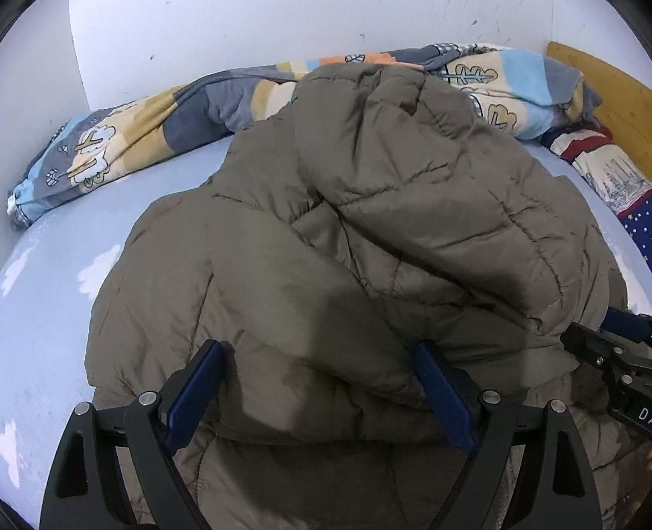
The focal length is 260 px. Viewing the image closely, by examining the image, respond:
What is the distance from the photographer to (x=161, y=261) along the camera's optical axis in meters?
0.135

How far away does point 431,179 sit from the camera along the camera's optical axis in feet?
0.309

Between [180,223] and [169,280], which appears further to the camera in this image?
[180,223]

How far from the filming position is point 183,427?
0.202 ft

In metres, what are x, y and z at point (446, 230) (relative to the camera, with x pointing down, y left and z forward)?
(-0.013, -0.046, 0.092)

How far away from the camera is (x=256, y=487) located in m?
0.084

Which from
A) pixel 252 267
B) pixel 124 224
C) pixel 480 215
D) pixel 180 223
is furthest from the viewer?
pixel 124 224

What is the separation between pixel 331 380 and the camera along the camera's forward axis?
98 millimetres

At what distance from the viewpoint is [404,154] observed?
0.325ft

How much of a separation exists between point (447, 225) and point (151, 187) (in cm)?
43.4

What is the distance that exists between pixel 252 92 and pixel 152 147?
214 mm

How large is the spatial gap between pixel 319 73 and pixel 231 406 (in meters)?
0.183

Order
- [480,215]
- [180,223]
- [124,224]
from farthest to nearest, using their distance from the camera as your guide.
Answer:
[124,224], [180,223], [480,215]

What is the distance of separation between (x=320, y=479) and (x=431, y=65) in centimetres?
68.7

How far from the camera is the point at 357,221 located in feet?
0.351

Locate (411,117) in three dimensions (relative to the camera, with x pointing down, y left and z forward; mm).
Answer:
(-72, -42, 108)

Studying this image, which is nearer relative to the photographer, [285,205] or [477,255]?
[477,255]

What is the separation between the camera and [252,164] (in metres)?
0.137

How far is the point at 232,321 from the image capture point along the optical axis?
0.111 meters

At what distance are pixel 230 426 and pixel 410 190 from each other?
0.121 meters

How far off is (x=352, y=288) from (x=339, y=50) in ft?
2.964

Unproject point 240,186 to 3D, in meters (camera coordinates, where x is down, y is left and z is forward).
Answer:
(-0.043, 0.047, 0.133)

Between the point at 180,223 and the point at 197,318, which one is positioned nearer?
the point at 197,318
